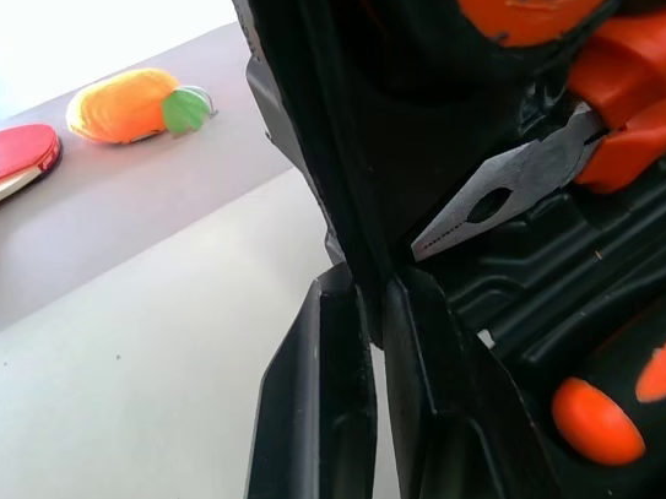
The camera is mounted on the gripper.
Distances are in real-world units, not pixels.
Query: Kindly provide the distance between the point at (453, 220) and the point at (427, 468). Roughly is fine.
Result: approx. 5 cm
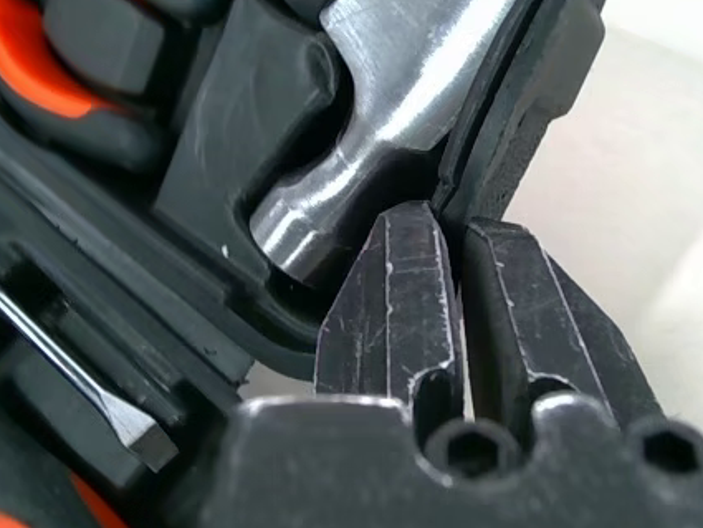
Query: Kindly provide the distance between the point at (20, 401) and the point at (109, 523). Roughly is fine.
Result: approx. 3 cm
